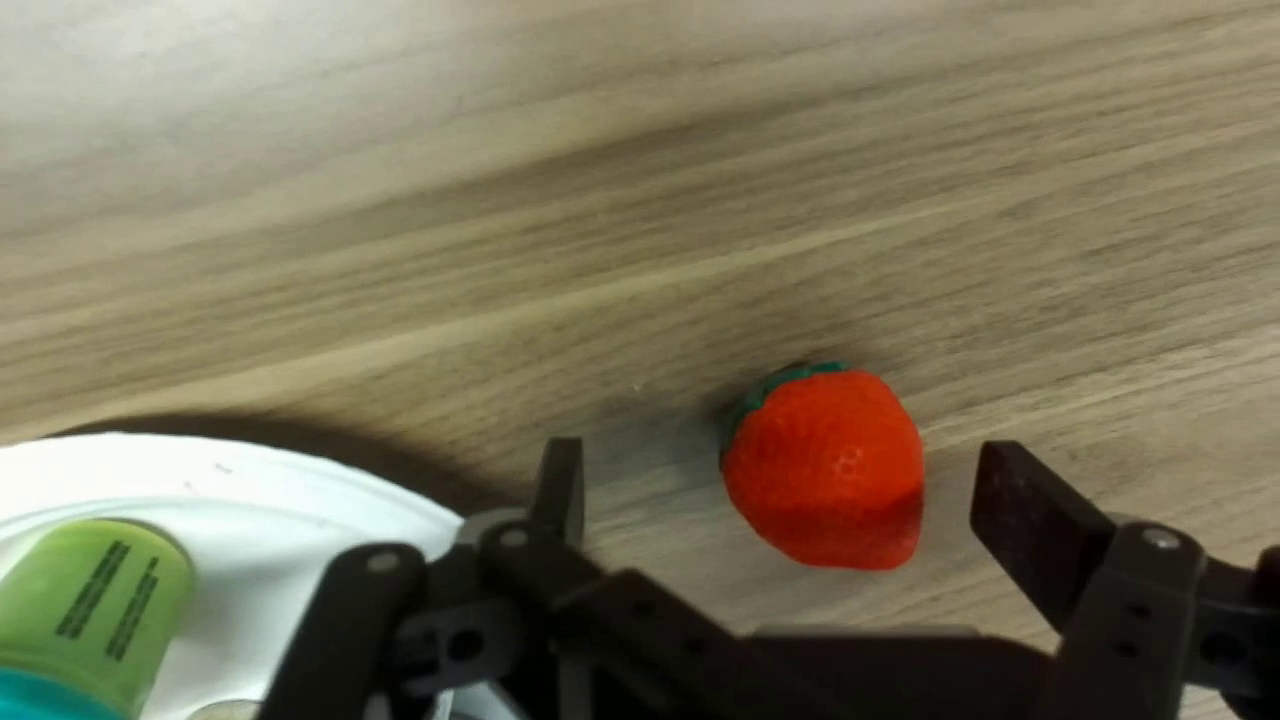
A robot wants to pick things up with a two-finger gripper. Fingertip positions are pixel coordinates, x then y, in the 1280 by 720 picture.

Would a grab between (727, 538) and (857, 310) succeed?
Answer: Yes

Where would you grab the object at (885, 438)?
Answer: [[689, 501], [932, 368]]

